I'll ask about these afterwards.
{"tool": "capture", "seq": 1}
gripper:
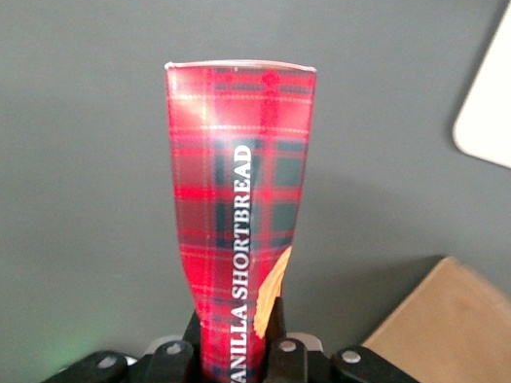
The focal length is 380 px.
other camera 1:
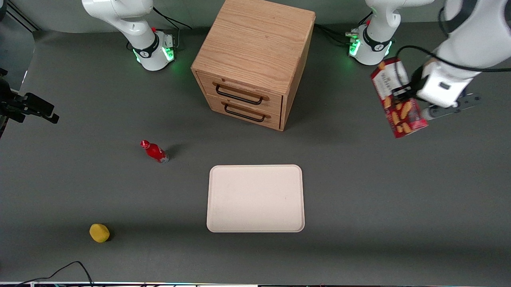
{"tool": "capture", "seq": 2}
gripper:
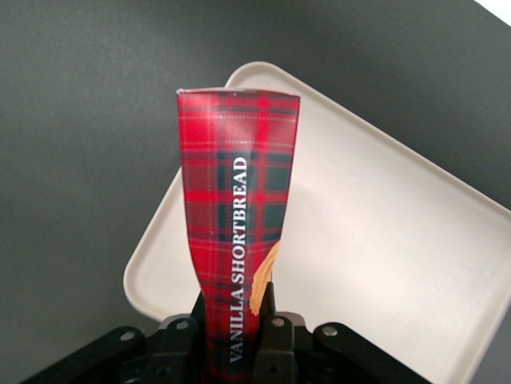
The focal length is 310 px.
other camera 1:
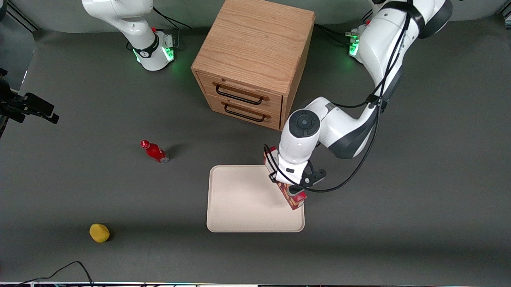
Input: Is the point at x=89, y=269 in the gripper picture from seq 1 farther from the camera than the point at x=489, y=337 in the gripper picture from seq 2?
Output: yep
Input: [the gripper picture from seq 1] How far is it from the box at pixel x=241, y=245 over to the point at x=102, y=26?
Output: 0.49 m
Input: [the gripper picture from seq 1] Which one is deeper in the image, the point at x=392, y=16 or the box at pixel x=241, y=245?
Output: the point at x=392, y=16
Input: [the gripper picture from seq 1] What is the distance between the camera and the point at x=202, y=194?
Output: 0.10 m
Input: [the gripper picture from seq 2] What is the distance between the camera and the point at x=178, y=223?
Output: 0.30 m
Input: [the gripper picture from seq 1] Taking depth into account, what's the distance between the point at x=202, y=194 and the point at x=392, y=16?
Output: 0.47 m
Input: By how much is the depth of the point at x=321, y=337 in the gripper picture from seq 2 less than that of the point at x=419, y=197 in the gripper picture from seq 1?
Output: 0.43 m
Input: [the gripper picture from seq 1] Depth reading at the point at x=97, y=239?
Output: 0.58 m
